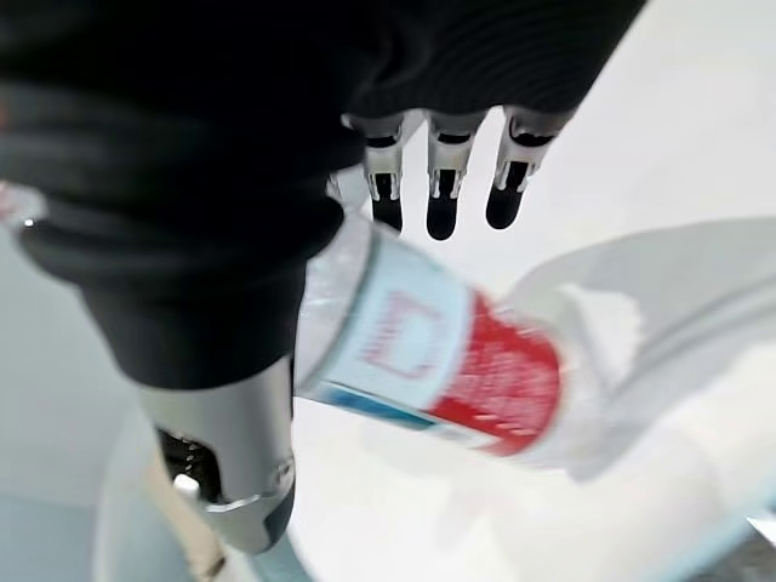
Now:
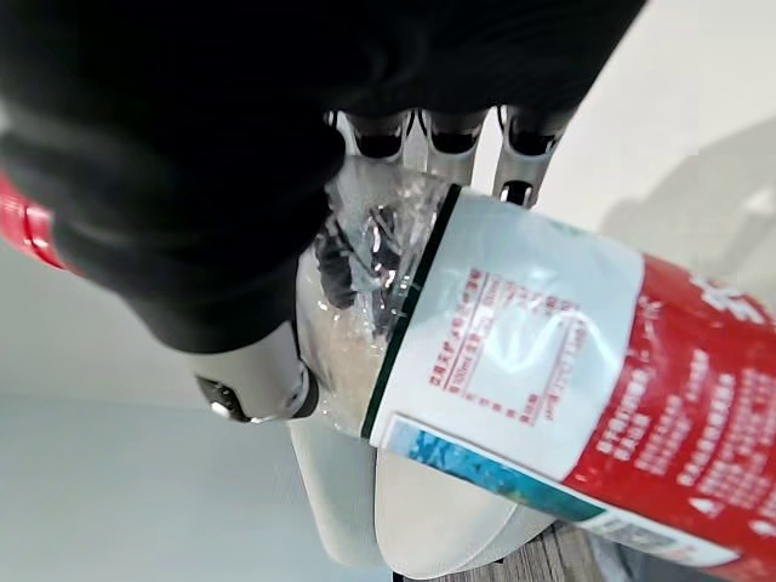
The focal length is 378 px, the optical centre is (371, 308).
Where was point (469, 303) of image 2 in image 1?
moved
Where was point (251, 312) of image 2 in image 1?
on the gripper
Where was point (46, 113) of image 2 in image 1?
on the gripper
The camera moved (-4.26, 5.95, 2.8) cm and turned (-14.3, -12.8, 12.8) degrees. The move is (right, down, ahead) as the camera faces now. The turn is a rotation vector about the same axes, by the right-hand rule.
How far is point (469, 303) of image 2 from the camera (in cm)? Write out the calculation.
In image 1: it moved, so can't triangulate
Estimated depth ≈ 6.6 cm
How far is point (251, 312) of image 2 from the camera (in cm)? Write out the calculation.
In image 1: it moves with the camera, so can't triangulate
Estimated depth ≈ 5.6 cm
